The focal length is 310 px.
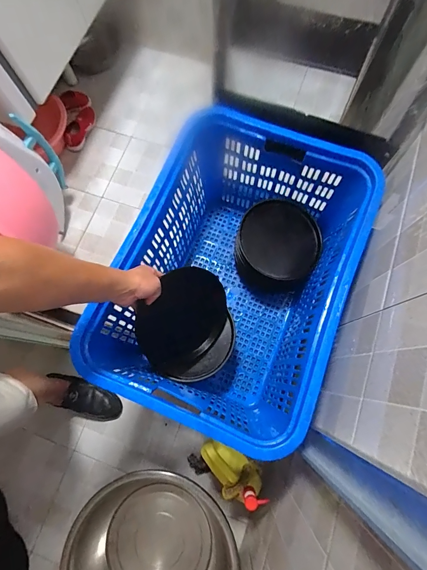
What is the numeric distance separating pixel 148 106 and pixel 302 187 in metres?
0.854

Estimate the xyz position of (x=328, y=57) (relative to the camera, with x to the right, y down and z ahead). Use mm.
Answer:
(517, -1018, 1402)

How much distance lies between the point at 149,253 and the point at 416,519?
612 mm

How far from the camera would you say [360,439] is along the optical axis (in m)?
0.464

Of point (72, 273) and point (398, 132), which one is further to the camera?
point (398, 132)

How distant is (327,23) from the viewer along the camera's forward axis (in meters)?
1.228

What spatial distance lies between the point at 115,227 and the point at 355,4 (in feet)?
3.987

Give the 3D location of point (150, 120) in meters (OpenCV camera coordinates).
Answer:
(-0.266, -0.695, 1.322)

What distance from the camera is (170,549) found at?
931mm

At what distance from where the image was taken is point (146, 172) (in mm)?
1238

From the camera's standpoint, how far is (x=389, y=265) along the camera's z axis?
0.569 meters

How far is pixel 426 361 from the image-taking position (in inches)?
14.47

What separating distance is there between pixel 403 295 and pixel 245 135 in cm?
49.4

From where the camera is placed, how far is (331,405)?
2.010 ft

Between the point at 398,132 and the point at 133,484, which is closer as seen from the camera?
the point at 398,132

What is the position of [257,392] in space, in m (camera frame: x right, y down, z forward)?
(0.123, 0.301, 0.875)

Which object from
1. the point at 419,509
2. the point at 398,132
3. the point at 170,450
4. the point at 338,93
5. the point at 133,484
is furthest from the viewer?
the point at 338,93

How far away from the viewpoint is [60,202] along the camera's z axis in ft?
3.555

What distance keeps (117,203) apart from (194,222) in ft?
1.445

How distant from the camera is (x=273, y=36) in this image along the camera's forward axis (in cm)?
129.7

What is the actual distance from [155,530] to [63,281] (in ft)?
3.073

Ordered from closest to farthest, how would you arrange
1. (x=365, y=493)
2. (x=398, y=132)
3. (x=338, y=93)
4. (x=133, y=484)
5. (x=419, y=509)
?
(x=419, y=509), (x=365, y=493), (x=398, y=132), (x=133, y=484), (x=338, y=93)

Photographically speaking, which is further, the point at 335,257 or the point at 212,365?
the point at 212,365
